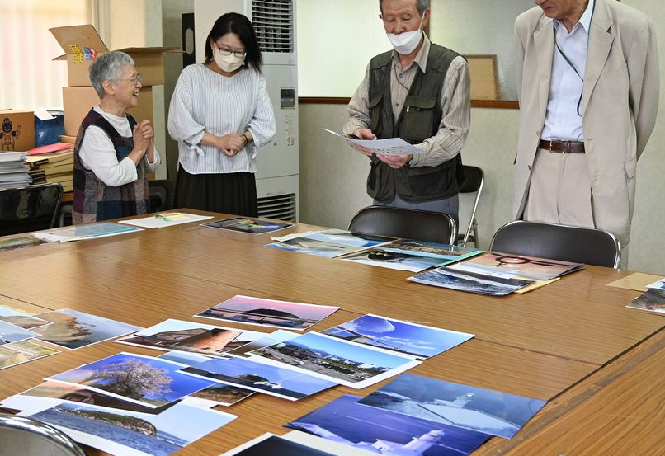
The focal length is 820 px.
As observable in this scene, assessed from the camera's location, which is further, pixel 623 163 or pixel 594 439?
pixel 623 163

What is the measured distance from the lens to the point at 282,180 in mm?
6278

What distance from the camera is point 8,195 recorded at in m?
3.90

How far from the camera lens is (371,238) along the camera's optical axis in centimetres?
300

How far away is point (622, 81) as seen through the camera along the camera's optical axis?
2981 millimetres

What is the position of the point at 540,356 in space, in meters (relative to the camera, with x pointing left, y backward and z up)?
(-0.43, -1.72, -0.27)

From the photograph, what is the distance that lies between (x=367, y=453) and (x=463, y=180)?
252 cm

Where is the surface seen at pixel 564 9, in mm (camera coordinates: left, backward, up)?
(-843, -2957, 793)

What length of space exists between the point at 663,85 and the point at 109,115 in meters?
3.25

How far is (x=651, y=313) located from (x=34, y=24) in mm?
5226

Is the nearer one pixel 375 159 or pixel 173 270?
pixel 173 270

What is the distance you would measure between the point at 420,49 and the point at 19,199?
2.03 metres

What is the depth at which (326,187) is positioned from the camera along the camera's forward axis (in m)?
6.79

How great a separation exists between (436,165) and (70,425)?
93.5 inches

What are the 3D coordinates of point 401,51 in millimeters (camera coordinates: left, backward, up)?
(-301, -3570, 771)

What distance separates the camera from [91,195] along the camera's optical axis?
3.58 metres

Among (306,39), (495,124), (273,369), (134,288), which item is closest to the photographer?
(273,369)

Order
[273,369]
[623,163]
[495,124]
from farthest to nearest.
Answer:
[495,124] → [623,163] → [273,369]

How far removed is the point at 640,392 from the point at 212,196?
2.96 m

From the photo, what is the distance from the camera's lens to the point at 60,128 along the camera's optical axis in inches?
219

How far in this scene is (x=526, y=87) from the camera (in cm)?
319

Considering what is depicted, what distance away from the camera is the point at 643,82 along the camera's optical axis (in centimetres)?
306

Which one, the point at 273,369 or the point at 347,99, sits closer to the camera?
the point at 273,369
